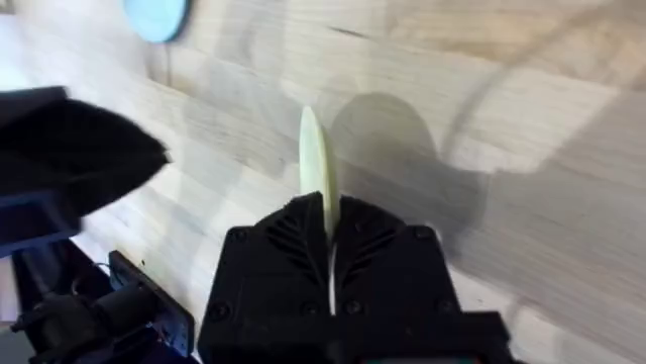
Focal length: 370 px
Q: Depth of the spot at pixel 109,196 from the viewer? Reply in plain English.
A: Measured from the camera, the spot at pixel 109,196 is 7.8 inches away.
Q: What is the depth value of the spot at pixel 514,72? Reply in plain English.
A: The estimated depth of the spot at pixel 514,72 from the camera is 8.0 inches.
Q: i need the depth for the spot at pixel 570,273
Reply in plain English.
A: The camera depth at the spot at pixel 570,273 is 8.4 inches.
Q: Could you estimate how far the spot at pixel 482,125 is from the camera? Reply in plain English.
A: Along the camera's viewing axis, the spot at pixel 482,125 is 8.7 inches out.
